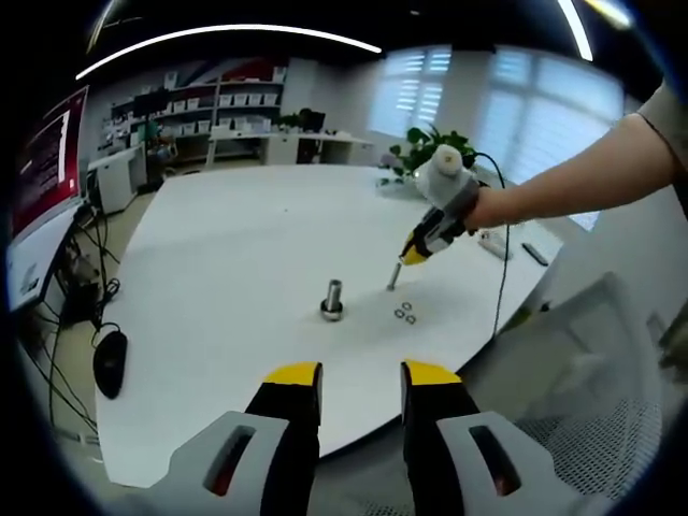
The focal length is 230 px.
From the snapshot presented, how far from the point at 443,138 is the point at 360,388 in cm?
111.4

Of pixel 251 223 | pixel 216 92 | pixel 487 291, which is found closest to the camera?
pixel 487 291

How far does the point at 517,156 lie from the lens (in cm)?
193.4

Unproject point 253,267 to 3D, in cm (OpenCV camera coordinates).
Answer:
(-20.9, 0.9, 41.7)

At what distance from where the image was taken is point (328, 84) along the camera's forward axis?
14.839 feet

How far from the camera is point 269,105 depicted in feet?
14.155

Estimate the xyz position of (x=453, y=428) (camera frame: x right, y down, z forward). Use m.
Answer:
(0.029, 0.051, 0.052)

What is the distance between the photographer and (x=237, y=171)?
37.24 inches

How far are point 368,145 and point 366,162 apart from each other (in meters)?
0.319

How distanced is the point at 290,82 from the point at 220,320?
614.1cm

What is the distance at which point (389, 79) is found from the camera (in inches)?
131.97

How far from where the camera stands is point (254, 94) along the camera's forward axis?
3.958 meters

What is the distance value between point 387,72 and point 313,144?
217.0cm

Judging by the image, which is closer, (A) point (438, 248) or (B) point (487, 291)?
(A) point (438, 248)

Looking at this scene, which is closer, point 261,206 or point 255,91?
point 261,206

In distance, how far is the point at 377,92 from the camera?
3.690m

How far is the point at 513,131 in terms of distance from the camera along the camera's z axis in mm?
1876

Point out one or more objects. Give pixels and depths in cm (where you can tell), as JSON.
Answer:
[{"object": "plant", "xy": [432, 145]}, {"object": "short threaded steel stud", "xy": [332, 298], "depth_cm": 33.4}, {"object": "grey mesh chair", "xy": [602, 366]}, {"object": "white round table", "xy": [237, 269], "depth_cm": 40.2}, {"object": "black mouse", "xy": [110, 361]}]
